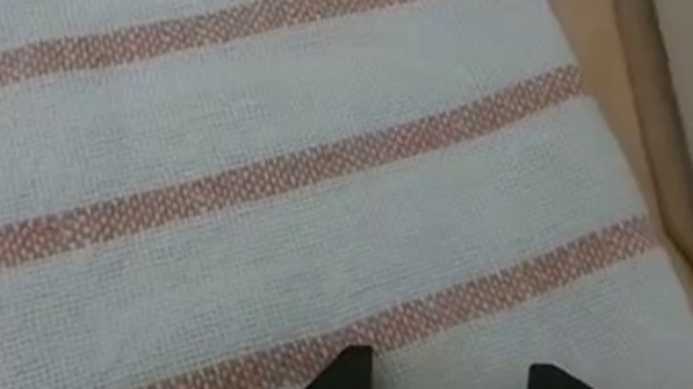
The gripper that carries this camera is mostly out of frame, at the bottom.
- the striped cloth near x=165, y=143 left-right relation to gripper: left
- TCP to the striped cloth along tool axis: 0.7 inches
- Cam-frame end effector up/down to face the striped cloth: up
